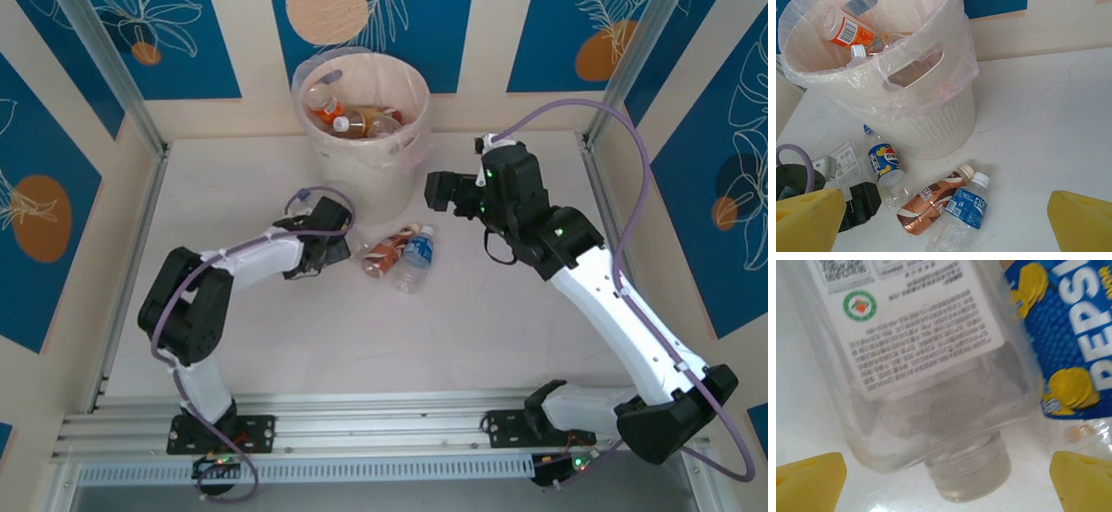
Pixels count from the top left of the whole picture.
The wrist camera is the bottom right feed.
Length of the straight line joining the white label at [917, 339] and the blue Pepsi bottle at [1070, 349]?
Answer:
approximately 6.3 centimetres
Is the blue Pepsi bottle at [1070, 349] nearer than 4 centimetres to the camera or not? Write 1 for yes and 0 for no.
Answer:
0
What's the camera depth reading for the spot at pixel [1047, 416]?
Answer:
approximately 10.5 centimetres
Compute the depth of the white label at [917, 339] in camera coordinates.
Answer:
approximately 8.4 centimetres
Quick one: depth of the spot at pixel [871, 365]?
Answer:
approximately 8.3 centimetres
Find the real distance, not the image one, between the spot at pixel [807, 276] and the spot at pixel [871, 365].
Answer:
approximately 4.5 centimetres
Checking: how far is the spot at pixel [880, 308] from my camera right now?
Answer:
approximately 8.4 centimetres
